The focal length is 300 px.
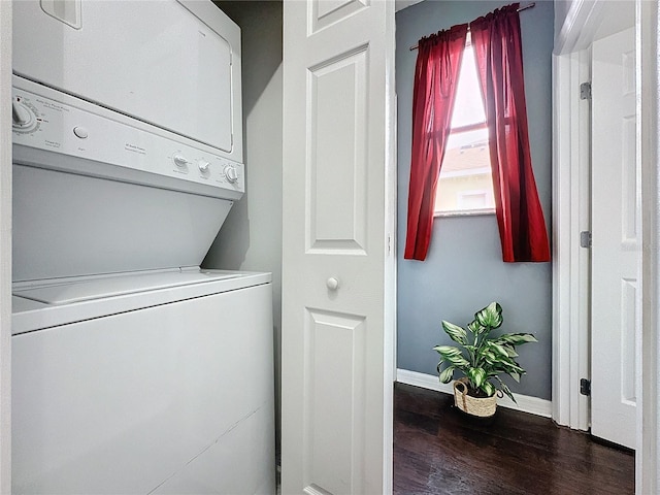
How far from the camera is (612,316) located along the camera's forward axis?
62.2 inches

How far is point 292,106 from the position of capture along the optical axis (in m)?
1.07

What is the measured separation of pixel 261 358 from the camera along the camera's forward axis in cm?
114

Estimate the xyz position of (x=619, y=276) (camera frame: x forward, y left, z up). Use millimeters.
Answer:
(1561, -1488, -151)

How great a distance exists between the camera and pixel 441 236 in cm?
218

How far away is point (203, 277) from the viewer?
1.04m

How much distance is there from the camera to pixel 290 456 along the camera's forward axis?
3.54 ft

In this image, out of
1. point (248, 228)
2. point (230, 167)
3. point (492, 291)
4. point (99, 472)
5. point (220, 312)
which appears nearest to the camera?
point (99, 472)

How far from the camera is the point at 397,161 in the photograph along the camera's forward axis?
92.9 inches

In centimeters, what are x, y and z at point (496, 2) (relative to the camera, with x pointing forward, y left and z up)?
(198, -109, 160)

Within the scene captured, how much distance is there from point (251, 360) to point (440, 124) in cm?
195

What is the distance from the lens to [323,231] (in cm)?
101

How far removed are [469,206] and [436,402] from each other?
1.35 m

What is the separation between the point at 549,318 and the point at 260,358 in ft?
5.80

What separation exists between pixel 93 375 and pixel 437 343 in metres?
2.07

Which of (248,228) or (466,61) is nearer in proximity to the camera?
(248,228)

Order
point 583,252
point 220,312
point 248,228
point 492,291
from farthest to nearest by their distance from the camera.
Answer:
point 492,291
point 583,252
point 248,228
point 220,312

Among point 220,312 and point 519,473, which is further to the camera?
point 519,473

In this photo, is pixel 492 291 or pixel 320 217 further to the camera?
pixel 492 291

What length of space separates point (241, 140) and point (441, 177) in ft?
5.02

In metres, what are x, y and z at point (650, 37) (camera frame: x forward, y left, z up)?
(0.61, -0.64, 0.42)

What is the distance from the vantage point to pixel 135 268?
1026mm

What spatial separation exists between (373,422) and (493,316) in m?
1.28
